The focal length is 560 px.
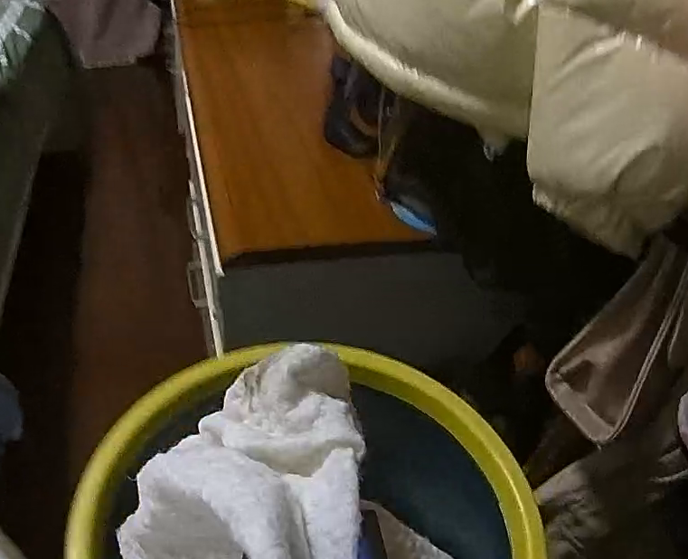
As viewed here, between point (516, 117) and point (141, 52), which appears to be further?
point (141, 52)

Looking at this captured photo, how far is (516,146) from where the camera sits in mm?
392

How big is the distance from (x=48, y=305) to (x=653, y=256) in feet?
4.560

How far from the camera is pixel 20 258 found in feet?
4.731

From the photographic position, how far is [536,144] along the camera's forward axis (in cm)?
31.3

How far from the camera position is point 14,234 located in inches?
42.83

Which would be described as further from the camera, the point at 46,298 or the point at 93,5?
the point at 93,5

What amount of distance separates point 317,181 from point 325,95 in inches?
11.70

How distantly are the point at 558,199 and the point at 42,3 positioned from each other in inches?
75.05

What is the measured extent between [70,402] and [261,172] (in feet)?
2.463

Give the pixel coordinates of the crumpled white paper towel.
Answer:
[274,491]

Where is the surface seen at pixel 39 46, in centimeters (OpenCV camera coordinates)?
(-88.3, -75.9, 140.7)

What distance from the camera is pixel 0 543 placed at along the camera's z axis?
0.183 metres

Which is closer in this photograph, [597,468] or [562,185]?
[562,185]

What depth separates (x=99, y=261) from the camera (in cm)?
146.9

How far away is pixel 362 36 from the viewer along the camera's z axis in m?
0.405

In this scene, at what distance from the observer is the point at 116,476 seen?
0.246 metres

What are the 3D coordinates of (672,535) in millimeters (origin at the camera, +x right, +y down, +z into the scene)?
(274, 190, 360)
